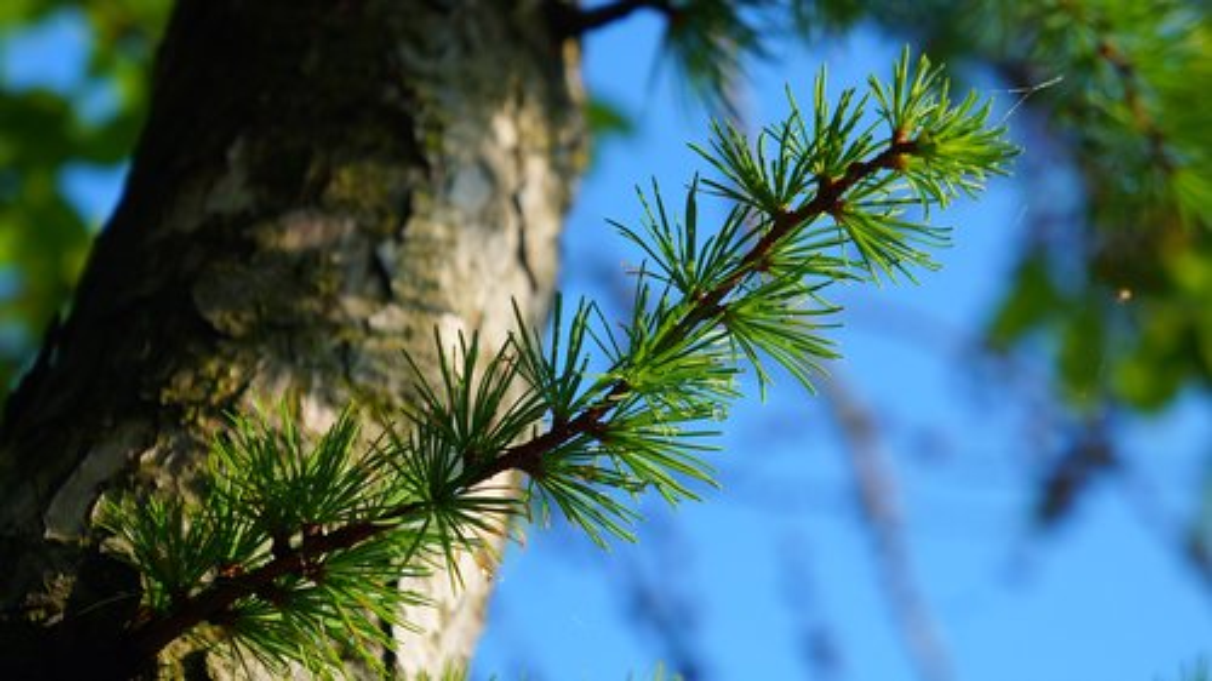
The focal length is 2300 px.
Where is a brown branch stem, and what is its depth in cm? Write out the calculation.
Position in the image: (517, 454)
Edge pixels: (146, 657), (910, 149)
Apparent span = √((910 − 146)² + (657 − 149)²) = 917 px
Actual span ≈ 19.0 cm
Distance = focal length × actual span / apparent span = 2300 × 19.0 / 917 = 47.7 cm
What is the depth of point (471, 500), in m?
0.47
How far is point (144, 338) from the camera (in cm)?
61.1
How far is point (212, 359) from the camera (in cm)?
59.4
